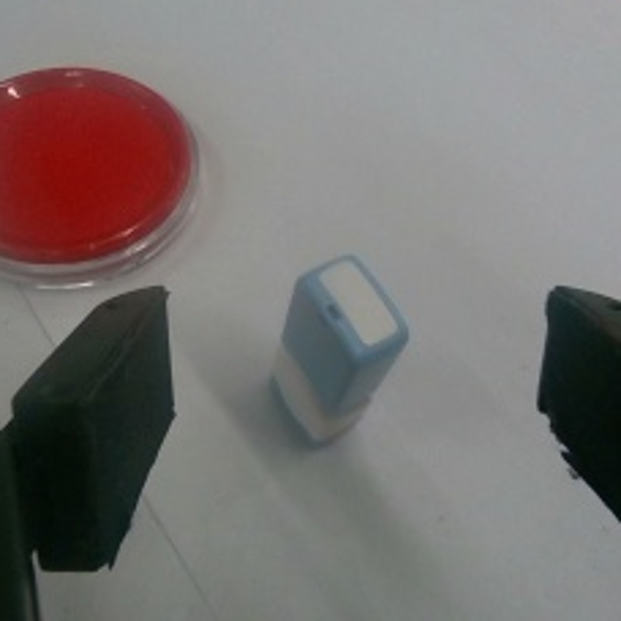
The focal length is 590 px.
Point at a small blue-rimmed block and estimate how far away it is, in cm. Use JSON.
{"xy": [347, 330], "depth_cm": 11.3}
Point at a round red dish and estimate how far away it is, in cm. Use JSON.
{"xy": [61, 153], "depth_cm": 18.4}
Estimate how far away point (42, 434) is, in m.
0.067
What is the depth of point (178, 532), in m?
0.148
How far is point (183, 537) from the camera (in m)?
0.148
